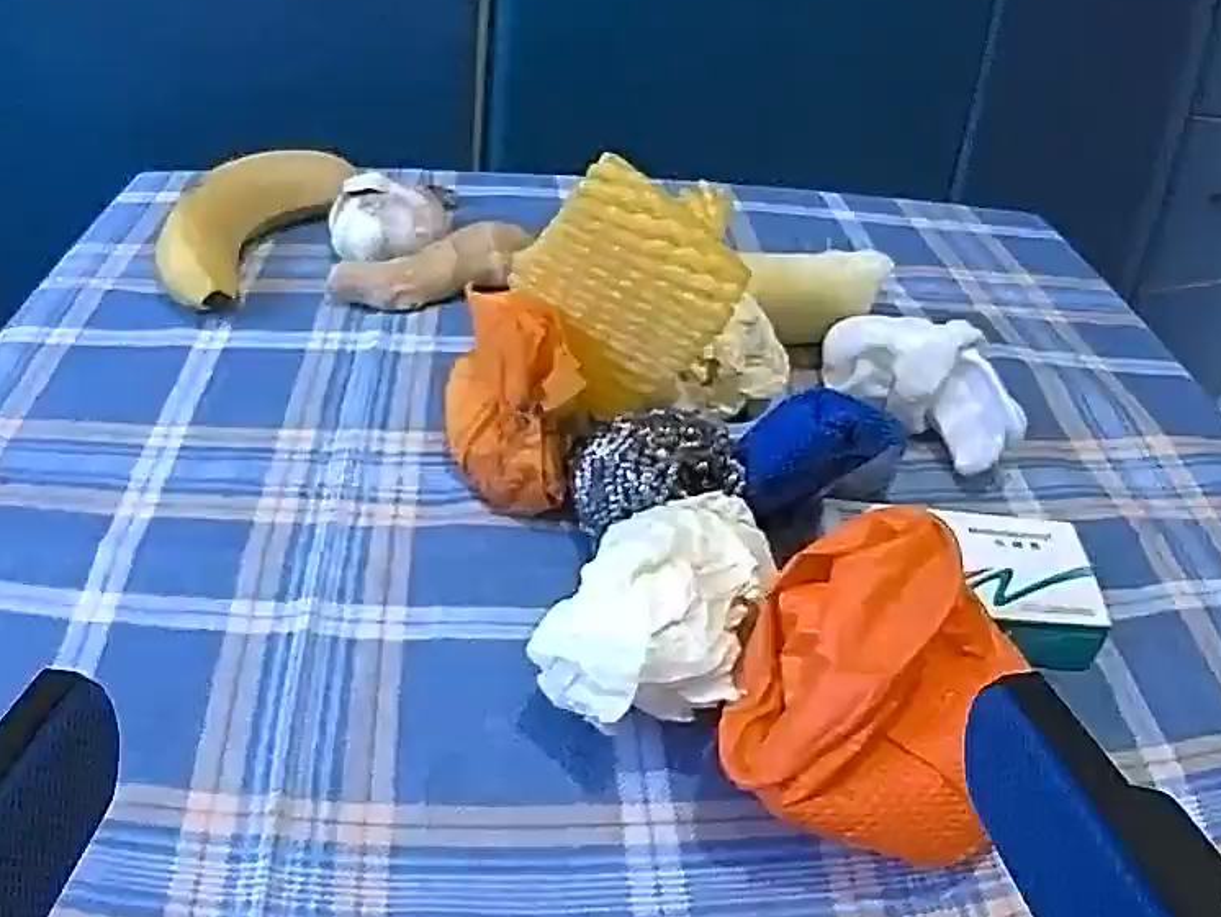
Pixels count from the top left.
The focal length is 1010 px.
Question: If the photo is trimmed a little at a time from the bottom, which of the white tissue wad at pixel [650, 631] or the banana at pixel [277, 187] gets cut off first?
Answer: the white tissue wad

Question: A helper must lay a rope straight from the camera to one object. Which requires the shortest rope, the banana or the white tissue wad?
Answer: the white tissue wad

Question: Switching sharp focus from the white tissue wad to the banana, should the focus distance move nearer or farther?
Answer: farther

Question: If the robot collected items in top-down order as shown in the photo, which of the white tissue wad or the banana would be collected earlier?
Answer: the banana

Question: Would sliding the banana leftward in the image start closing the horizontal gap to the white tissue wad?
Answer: no

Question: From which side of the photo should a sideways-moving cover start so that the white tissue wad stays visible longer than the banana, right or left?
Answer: left

